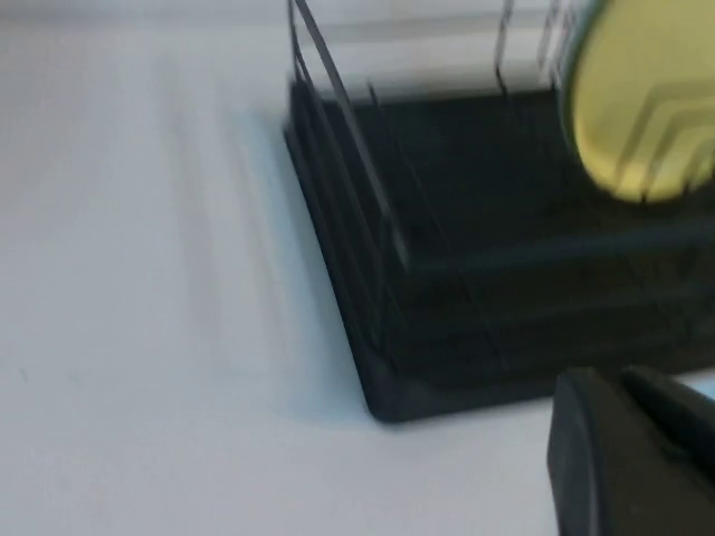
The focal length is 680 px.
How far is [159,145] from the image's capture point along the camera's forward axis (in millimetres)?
661

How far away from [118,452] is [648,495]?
16.17 inches

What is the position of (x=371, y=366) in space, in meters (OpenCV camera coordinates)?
(0.008, 0.061, 0.452)

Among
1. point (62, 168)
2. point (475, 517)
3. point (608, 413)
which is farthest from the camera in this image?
point (62, 168)

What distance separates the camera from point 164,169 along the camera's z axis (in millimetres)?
637

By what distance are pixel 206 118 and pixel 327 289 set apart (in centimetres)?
26.7

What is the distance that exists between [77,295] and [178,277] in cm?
7.5

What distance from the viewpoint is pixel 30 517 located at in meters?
0.400

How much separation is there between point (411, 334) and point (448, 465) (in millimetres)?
85

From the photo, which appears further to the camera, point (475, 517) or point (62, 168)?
point (62, 168)

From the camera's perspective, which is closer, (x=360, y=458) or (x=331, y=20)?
(x=360, y=458)

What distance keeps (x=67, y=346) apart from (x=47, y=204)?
6.60 inches

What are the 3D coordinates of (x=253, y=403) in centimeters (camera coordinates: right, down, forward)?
(-7.2, 8.8, 46.1)

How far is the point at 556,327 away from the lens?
45.4cm

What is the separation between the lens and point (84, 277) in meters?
0.538

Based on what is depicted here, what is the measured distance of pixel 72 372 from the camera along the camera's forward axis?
1.557 ft

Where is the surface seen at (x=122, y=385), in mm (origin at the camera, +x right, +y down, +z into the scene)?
(-163, 76, 469)

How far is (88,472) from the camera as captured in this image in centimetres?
42.2

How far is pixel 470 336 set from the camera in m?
0.447

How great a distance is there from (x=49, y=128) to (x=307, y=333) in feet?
1.201

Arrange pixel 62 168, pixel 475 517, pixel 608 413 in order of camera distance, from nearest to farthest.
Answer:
pixel 608 413 → pixel 475 517 → pixel 62 168

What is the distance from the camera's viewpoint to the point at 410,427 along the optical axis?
446mm

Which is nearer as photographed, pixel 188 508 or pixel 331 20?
pixel 188 508
